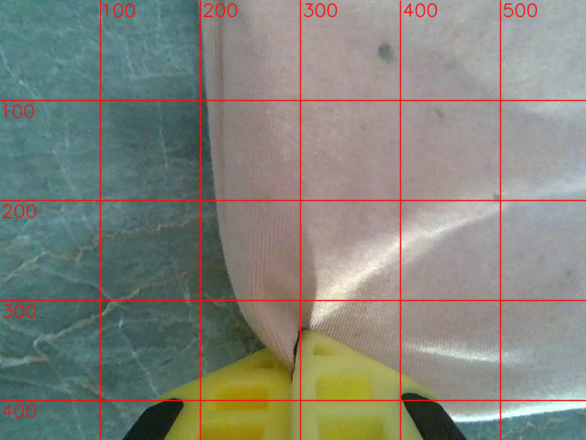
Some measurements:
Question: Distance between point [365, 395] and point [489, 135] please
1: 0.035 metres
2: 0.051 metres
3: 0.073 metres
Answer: 3

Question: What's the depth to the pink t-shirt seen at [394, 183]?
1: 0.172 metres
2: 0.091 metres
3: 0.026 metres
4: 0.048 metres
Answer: 2

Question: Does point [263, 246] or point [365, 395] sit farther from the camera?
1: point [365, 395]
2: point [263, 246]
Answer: 2

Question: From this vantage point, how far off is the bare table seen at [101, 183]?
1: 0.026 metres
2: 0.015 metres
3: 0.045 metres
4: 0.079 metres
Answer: 4

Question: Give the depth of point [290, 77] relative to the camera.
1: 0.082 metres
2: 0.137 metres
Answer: 1

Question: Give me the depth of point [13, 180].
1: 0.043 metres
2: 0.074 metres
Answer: 2

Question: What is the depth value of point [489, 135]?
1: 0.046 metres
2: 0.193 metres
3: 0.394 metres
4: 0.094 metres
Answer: 4

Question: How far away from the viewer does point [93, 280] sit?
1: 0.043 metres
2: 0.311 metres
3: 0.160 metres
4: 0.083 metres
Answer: 4

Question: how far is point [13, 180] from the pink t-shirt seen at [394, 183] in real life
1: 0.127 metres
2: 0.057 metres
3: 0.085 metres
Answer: 3

